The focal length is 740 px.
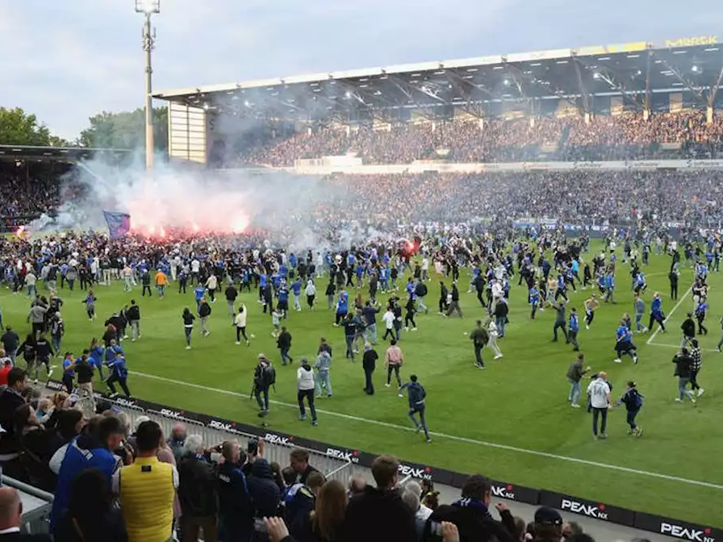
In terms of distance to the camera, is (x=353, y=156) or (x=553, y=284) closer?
(x=553, y=284)

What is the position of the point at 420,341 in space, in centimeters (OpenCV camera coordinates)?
(172, 206, 2165)

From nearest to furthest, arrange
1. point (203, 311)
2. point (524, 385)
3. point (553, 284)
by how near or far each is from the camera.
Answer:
point (524, 385), point (203, 311), point (553, 284)

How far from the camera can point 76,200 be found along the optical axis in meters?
63.9

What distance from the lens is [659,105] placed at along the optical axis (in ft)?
201

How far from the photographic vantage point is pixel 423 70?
57592 millimetres

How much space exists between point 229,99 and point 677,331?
51.4 m

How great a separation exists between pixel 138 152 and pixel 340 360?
5563 centimetres

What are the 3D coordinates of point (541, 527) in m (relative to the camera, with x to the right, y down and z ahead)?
(1.14, 1.63, 4.74)

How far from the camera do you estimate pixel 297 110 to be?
70742mm

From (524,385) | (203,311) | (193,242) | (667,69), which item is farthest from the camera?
(667,69)

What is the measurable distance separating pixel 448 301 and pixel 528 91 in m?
42.0

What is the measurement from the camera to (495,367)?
61.7 feet

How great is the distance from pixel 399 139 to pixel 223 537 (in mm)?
63333

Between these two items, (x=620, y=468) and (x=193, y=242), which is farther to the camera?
(x=193, y=242)

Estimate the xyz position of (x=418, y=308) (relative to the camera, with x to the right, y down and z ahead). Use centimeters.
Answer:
(198, 131, 2601)

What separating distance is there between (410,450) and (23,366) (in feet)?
36.6

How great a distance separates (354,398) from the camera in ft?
53.5

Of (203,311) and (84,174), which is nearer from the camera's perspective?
(203,311)

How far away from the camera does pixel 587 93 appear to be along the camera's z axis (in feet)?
201

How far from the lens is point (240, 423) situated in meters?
14.2

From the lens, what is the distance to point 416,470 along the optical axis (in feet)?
39.3

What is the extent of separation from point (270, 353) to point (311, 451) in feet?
27.6
